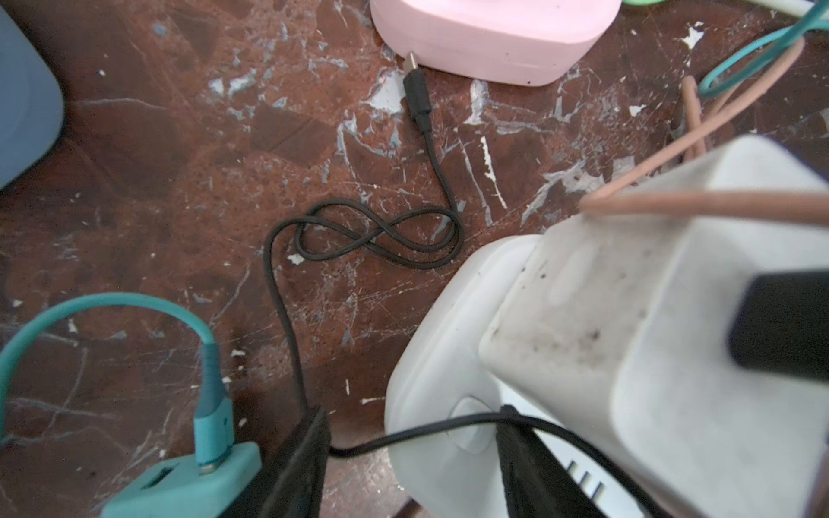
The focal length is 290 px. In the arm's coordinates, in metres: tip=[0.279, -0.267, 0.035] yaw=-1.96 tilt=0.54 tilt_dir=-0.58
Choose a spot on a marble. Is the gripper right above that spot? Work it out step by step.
Marble: at (234, 106)
Where the gripper would land: (409, 425)
Error right in the image ≈ -0.068 m
Error up in the image ≈ 0.111 m
Image right, in the arm's axes = (cos(yaw), sin(yaw)) = (cos(-1.96), sin(-1.96)) = (-0.379, -0.925)
Image up, in the arm's axes = (-sin(yaw), cos(yaw)) = (0.925, -0.379)
Move = error right × image right + error up × image up = -0.068 × (-0.379, -0.925) + 0.111 × (0.925, -0.379) = (0.128, 0.021) m
New position = tip + move = (0.279, -0.267) + (0.128, 0.021) = (0.407, -0.246) m
Distance to move = √(0.128² + 0.021²) = 0.130 m
Lined up (within 0.02 m)? 0.130 ≥ 0.02, so no
